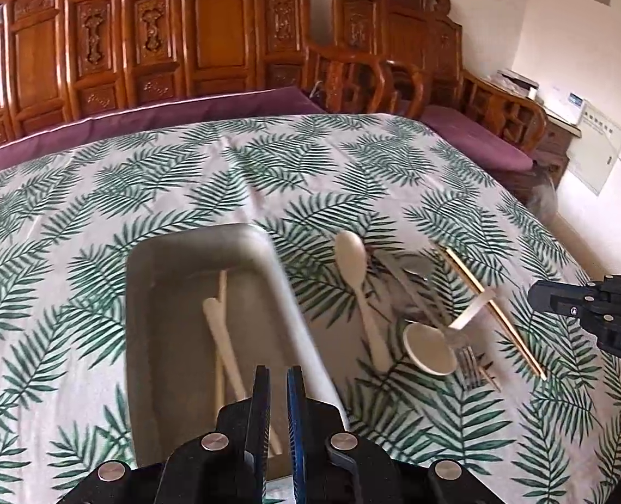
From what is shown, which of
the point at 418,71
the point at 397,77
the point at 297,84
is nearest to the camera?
the point at 418,71

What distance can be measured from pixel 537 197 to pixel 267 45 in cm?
149.9

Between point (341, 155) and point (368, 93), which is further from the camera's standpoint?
point (368, 93)

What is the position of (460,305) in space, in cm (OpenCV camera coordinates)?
(16.0, 5.2, 32.7)

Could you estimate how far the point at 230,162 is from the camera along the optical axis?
484 mm

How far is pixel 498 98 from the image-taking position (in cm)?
121.9

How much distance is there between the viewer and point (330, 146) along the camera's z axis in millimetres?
569

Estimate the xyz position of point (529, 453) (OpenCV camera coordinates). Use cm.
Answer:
(19.9, 16.5, 20.7)

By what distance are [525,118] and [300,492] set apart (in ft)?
5.165

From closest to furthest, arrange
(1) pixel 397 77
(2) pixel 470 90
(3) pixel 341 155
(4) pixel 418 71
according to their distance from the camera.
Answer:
(3) pixel 341 155
(4) pixel 418 71
(1) pixel 397 77
(2) pixel 470 90

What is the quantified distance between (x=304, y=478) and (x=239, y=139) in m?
0.558

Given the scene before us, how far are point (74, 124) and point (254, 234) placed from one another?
106.3cm

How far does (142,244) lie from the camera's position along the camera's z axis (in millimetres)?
255

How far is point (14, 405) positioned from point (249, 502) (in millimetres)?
265

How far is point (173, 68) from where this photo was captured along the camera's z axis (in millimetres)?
1017

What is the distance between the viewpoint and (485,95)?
1298mm

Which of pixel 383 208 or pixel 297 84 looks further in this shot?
pixel 297 84

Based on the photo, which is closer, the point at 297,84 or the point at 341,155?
the point at 341,155

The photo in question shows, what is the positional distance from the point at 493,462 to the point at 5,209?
68.8 centimetres

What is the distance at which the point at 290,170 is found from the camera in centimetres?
48.4

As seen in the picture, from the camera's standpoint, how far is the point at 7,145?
79.8cm

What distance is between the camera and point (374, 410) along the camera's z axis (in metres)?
0.231

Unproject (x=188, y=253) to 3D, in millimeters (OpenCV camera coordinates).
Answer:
(-108, 0, 285)
